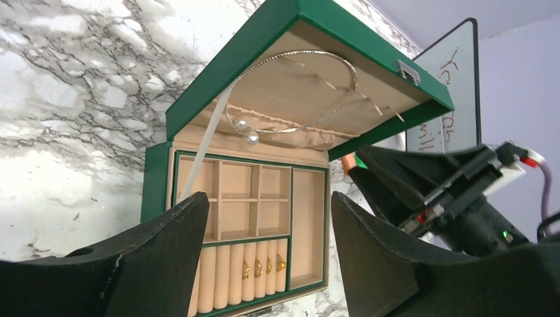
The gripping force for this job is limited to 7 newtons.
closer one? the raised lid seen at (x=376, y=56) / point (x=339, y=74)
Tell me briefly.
That's the raised lid seen at (x=376, y=56).
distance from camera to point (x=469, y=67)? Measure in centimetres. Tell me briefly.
Approximately 48.6 centimetres.
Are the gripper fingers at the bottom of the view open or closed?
They are open.
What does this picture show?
An open green jewelry box with a beaded necklace in its lid sits on a marble-patterned surface, with dark robot grippers nearby.
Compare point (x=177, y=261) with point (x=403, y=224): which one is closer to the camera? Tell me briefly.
Point (x=177, y=261), it seems.
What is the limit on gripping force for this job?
The gripping force is limited to 7 newtons.
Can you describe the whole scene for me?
A green box with a cream interior stands open on a white and grey marble-patterned surface, showing small compartments and padded rolls with gold-coloured jewelry. Black gripper fingers reach in from the bottom, and another dark robotic device is at the right. Behind it are a white panel with reddish writing and some lavender-coloured material.
